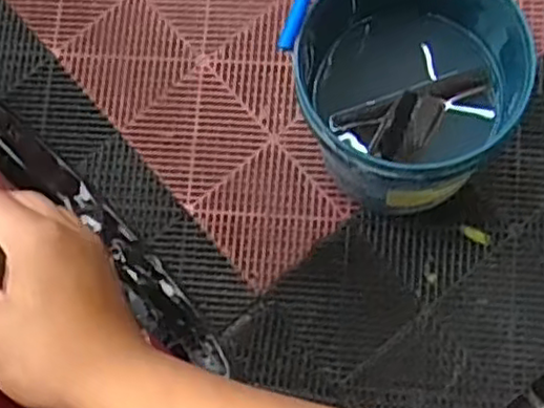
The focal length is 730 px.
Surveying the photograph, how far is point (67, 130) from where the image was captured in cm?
137.5

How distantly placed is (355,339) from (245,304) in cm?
19.7

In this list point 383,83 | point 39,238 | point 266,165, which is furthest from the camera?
point 266,165

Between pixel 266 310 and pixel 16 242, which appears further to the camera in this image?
pixel 266 310

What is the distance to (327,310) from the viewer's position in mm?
1226

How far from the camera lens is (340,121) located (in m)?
1.11

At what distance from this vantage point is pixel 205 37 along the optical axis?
4.623 feet

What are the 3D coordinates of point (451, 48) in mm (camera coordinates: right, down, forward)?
(256, -221, 1047)

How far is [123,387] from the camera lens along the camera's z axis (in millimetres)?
342

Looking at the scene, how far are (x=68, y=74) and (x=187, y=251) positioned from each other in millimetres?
420

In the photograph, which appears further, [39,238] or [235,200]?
[235,200]

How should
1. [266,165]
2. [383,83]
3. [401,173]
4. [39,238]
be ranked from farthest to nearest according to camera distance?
[266,165] > [383,83] > [401,173] > [39,238]

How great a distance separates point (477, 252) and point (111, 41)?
2.590 feet

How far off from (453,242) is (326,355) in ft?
0.96

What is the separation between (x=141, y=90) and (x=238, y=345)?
1.690 feet

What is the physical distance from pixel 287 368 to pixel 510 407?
0.37 metres

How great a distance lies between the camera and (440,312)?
121.9 cm

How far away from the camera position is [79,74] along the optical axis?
55.43 inches

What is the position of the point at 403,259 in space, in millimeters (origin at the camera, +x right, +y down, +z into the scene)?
(228, 96, 1244)

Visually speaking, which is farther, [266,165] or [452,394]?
[266,165]

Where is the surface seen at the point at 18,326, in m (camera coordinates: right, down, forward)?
(-0.123, 0.060, 0.355)

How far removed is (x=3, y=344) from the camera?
356mm

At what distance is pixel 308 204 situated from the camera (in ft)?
4.24
